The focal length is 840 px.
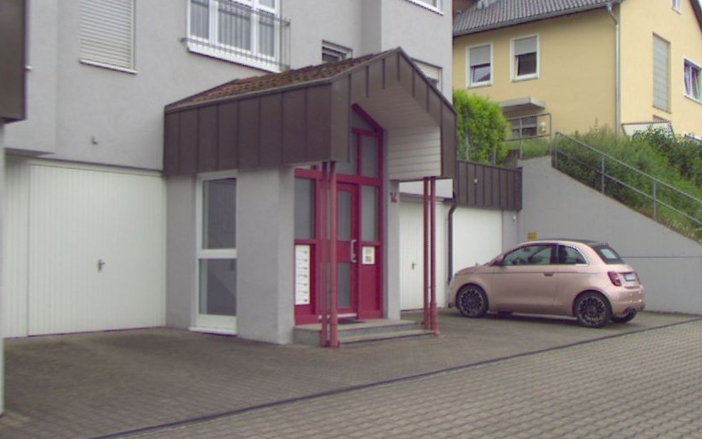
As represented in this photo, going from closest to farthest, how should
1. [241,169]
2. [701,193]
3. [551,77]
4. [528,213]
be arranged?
[241,169], [701,193], [528,213], [551,77]

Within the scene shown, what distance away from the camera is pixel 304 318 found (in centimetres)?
1184

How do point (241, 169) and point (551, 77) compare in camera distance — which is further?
point (551, 77)

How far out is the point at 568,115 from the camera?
2858 cm

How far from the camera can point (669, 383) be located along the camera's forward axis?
9014mm

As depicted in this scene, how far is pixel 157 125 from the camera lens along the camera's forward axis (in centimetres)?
1262

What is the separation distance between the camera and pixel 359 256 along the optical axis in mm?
12951

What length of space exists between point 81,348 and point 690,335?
9282mm

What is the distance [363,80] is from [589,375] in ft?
15.1

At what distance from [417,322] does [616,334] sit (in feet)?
10.7

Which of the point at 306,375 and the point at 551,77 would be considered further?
the point at 551,77

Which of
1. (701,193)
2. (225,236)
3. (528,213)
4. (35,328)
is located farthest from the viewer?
(528,213)

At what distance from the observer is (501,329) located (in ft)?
45.5

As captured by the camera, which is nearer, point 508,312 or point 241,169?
point 241,169

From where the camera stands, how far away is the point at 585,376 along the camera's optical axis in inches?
367

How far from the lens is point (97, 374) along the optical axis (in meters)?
8.38

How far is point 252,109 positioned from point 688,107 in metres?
25.3

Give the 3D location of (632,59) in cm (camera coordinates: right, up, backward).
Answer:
(896, 493, -2807)

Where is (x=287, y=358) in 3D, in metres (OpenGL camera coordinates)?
(-0.77, -1.59, -9.90)

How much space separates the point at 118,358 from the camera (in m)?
9.36

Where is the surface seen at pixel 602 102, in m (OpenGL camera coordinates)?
(8.02, 3.59, -27.90)

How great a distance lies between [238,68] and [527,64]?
19.1 metres

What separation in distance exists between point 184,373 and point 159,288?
14.1 ft
